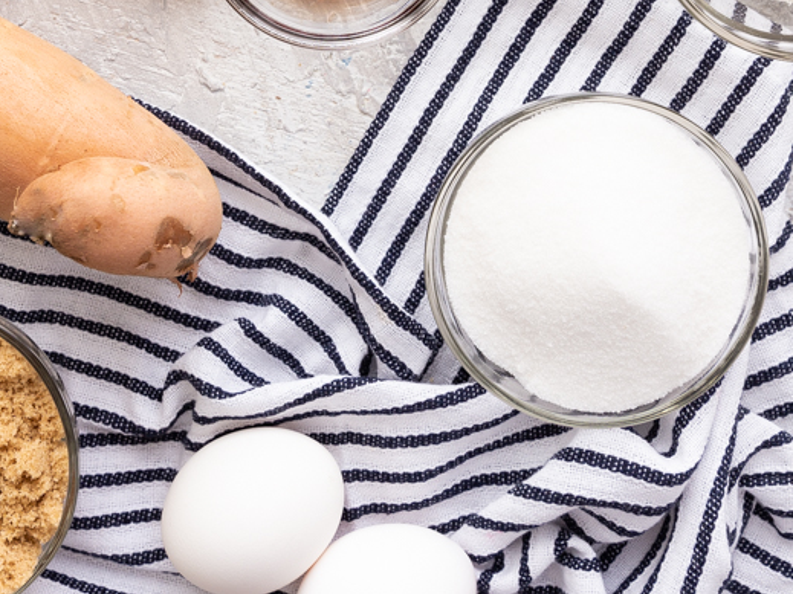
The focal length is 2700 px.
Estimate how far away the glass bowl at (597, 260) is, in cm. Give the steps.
Edge pixels: (425, 258), (766, 258)
Physical span: about 9.6 cm
Span in the image = 766 - 425 = 341 px
Depth = focal length * physical span / span in the image = 2700 * 9.6 / 341 = 76.0 cm
